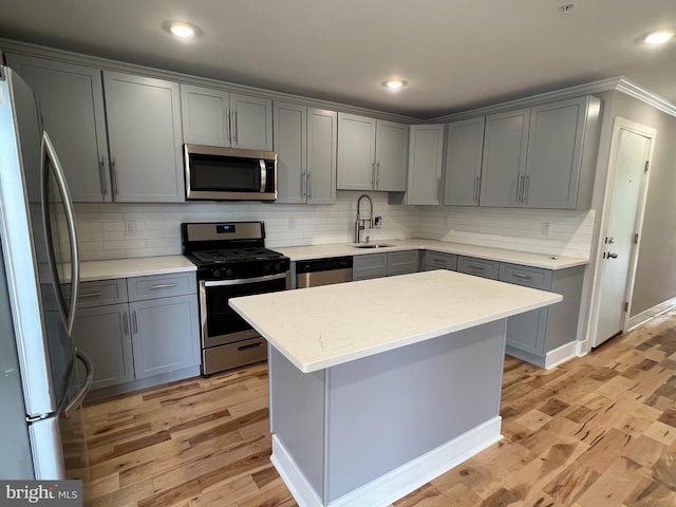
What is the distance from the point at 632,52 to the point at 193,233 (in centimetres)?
353

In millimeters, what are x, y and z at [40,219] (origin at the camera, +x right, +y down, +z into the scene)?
(-982, -113, 1155)

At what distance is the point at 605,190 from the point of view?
302cm

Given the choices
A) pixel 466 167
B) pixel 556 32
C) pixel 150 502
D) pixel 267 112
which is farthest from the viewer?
pixel 466 167

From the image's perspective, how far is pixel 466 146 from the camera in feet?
12.5

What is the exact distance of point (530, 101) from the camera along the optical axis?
10.8ft

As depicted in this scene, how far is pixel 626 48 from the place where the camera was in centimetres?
226

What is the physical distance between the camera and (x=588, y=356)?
3.29 meters

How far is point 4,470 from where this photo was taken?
3.74 feet

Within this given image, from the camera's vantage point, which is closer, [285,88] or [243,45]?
[243,45]

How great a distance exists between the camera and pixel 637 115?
10.5 ft

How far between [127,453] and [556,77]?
4.00 metres

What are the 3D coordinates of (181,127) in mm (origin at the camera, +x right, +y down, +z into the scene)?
(-1244, -1001, 2775)

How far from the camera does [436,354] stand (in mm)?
1726

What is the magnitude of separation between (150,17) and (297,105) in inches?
58.6

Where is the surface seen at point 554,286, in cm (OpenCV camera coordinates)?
(179, 28, 290)

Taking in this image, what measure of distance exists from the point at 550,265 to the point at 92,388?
356 centimetres

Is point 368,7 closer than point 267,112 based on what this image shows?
Yes

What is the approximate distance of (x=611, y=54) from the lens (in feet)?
7.77

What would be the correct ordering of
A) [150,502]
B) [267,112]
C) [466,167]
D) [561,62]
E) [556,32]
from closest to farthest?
[150,502], [556,32], [561,62], [267,112], [466,167]

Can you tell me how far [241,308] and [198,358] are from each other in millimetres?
1472

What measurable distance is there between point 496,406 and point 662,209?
3.56 m
